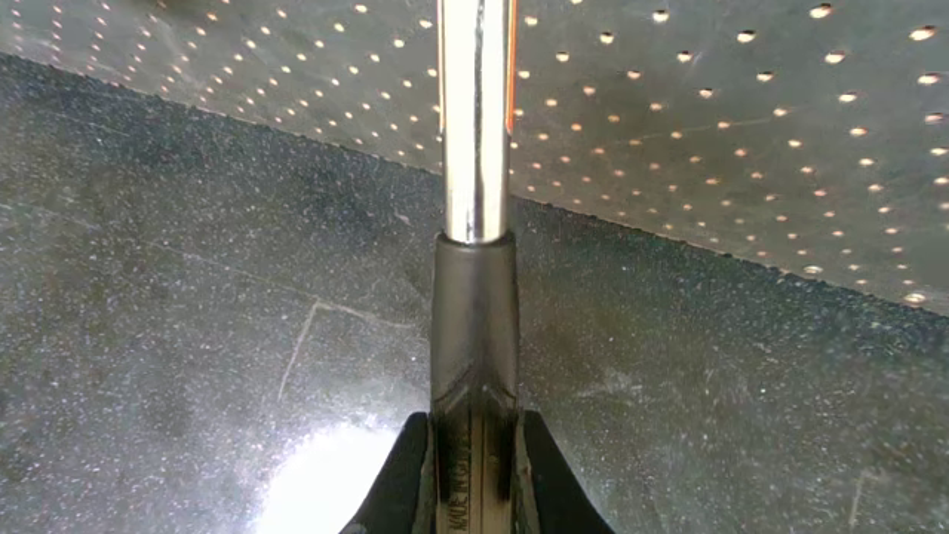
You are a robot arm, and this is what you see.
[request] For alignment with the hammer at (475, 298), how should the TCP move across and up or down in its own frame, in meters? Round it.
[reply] Right 0.00 metres, up 0.03 metres.
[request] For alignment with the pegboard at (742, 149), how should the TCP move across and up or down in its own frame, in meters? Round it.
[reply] Right 0.10 metres, up 0.03 metres.
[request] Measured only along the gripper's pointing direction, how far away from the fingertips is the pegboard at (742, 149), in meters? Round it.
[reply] 0.11 metres.
